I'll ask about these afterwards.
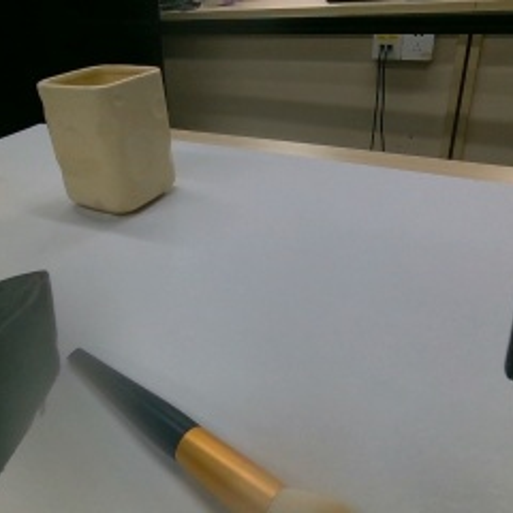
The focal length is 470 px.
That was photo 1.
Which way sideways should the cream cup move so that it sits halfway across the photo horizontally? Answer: right
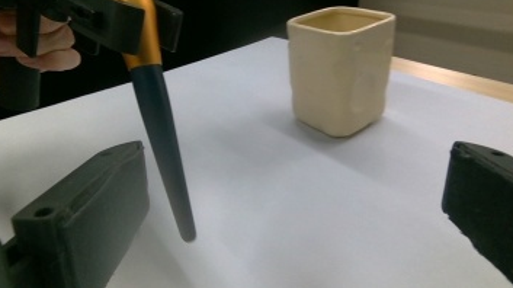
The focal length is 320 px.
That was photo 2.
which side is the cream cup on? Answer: right
